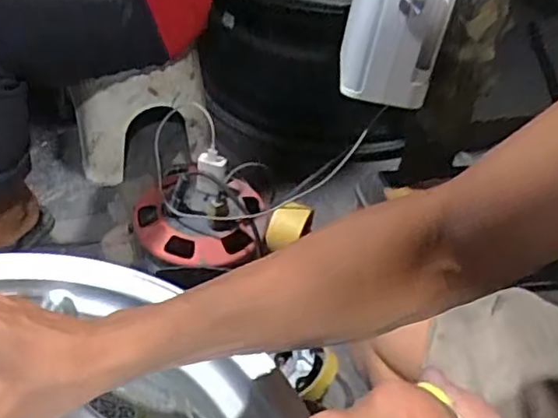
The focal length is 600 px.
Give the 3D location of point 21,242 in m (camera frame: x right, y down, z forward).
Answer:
(-0.410, 0.053, 0.902)

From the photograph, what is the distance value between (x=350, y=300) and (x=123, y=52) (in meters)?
0.57

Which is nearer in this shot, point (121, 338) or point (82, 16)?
point (121, 338)

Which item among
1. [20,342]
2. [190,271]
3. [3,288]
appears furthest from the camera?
[190,271]

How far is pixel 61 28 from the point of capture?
663 mm

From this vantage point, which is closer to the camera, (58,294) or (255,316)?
(255,316)

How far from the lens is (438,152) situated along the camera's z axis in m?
0.89

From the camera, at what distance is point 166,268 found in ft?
2.71

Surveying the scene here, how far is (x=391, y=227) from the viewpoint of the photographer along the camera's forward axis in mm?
397

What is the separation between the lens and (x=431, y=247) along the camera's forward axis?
0.40 meters

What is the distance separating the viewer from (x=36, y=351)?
0.34 metres

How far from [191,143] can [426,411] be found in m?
0.94

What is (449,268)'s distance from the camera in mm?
401

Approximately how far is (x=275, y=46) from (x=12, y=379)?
0.81 m

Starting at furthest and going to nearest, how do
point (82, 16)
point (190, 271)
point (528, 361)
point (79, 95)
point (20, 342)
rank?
point (79, 95)
point (190, 271)
point (82, 16)
point (528, 361)
point (20, 342)

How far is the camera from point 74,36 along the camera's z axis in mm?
699

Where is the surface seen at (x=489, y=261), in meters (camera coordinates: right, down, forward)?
(0.131, 0.033, 0.399)

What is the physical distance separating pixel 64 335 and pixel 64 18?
0.44m

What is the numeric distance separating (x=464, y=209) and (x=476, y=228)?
14 millimetres

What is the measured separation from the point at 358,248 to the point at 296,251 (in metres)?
0.04

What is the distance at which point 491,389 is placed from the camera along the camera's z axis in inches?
20.78

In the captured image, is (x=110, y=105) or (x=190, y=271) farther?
(x=110, y=105)

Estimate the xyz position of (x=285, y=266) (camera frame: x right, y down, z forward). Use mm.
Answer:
(3, 38, 396)
